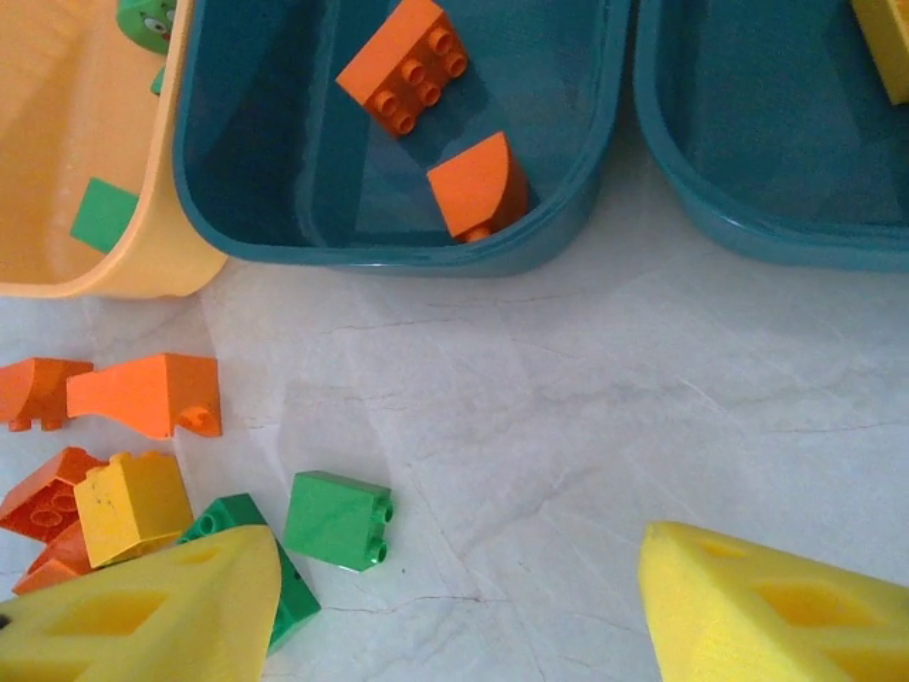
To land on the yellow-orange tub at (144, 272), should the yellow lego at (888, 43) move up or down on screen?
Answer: down
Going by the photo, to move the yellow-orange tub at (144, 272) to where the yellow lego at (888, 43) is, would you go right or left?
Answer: right
